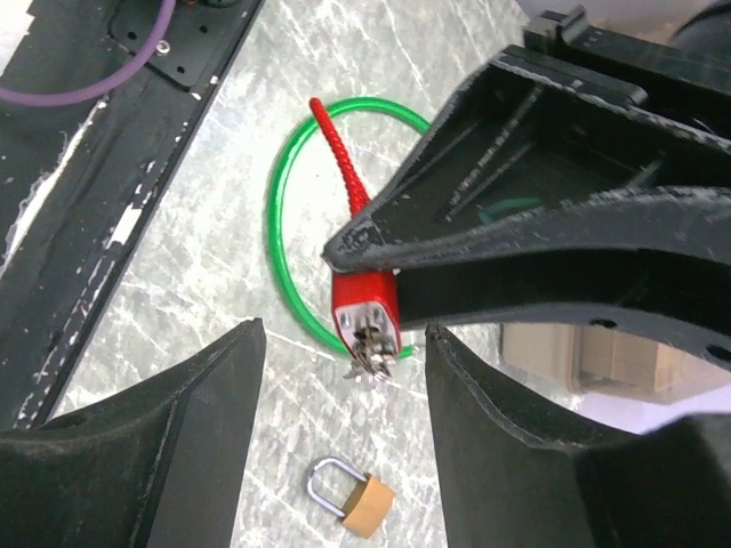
From the viewpoint, the surface at (685, 171) is farther than the surface at (479, 417) by approximately 3.9 centimeters.
Along the camera's viewing axis, the surface at (114, 106) is 36.8 centimeters out.
The depth of the surface at (273, 164) is 45.1 centimeters.
Along the camera's viewing axis, the surface at (665, 295) is 14.9 centimeters out.
